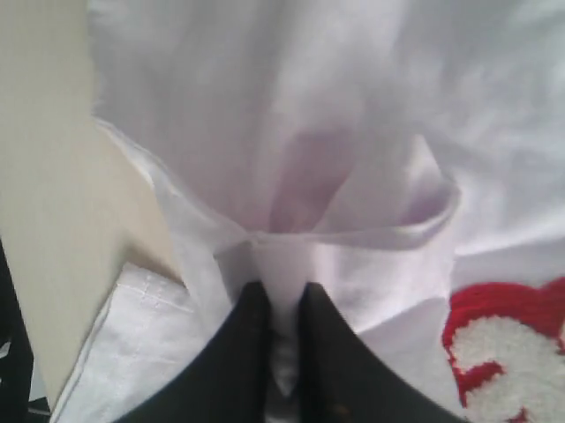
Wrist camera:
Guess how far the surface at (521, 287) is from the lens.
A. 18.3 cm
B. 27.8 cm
A
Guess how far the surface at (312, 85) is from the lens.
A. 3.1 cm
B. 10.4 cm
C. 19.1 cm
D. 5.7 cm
C
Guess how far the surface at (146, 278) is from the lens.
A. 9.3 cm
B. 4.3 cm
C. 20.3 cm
C
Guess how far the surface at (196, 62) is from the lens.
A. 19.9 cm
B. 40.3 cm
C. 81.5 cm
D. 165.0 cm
A
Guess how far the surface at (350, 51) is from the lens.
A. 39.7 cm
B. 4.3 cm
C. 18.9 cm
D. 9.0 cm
C
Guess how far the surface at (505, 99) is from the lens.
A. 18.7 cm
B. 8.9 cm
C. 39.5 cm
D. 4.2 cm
A
